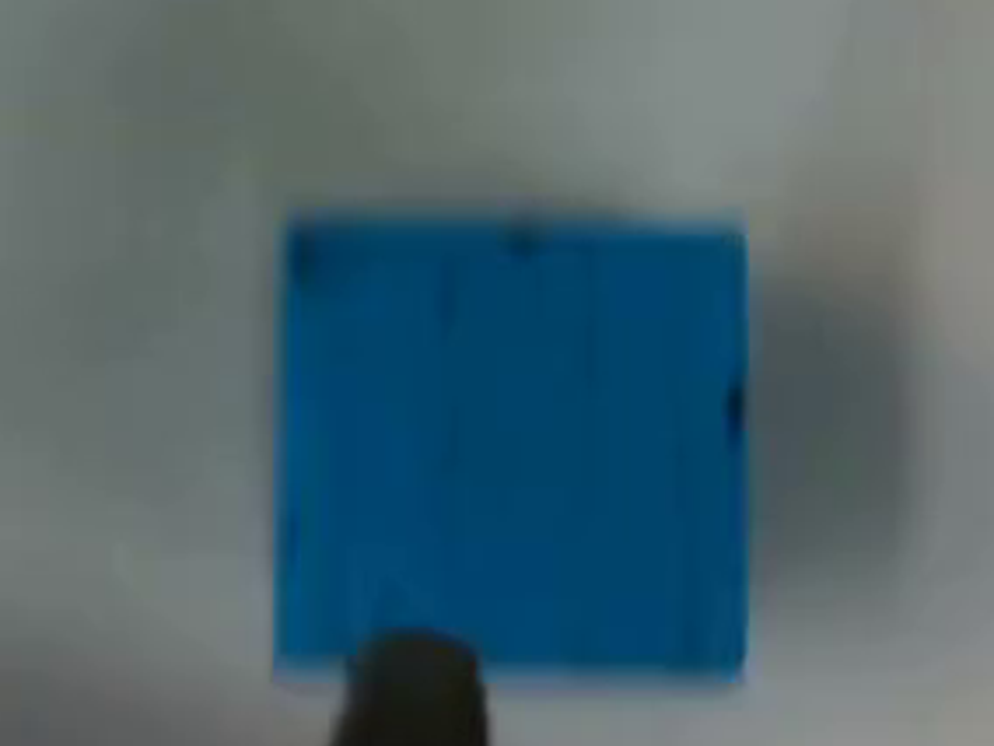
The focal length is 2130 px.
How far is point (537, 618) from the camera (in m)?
0.223
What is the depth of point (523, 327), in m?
0.227
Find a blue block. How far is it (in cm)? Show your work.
Location: (512, 474)
Opposite edges: (282, 443), (744, 451)
Size in the image = sqrt((744 - 282)^2 + (451 - 443)^2) = 462 px
True size ≈ 4.9 cm
Distance = focal length * true size / size in the image = 2130 * 4.9 / 462 = 22.6 cm
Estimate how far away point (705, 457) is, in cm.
22.5
